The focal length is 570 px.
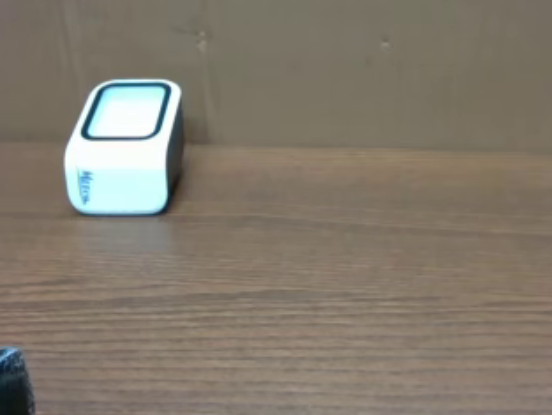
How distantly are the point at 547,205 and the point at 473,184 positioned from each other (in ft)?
0.23

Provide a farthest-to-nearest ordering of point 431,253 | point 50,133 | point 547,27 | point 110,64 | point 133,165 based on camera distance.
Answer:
point 50,133 > point 110,64 > point 547,27 > point 133,165 > point 431,253

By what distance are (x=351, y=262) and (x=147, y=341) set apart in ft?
0.53

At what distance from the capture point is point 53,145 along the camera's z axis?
26.20 inches

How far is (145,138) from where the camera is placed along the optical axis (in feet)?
1.65

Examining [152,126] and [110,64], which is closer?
[152,126]

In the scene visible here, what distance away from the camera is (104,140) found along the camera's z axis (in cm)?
50.2

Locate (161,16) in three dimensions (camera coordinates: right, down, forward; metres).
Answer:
(-0.120, -0.200, 0.593)

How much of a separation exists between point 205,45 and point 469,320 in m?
0.39

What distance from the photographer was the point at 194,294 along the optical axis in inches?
16.32

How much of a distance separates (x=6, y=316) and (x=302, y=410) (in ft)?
0.71

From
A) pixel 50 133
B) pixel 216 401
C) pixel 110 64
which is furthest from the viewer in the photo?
pixel 50 133

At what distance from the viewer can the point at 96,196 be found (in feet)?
1.66

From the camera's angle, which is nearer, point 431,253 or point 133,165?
point 431,253

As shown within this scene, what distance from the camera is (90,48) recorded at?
0.62m

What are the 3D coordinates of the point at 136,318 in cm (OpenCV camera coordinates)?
(-9.3, 7.4, 39.5)

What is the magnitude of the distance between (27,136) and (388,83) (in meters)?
0.42

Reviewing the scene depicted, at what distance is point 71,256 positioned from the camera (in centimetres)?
46.3

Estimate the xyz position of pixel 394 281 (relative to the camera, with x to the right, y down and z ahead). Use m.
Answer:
(0.086, 0.053, 0.416)

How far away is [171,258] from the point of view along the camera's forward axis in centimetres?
45.6

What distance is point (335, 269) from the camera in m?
0.43

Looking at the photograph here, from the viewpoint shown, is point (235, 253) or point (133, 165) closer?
point (235, 253)

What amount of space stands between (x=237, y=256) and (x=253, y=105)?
22.9cm
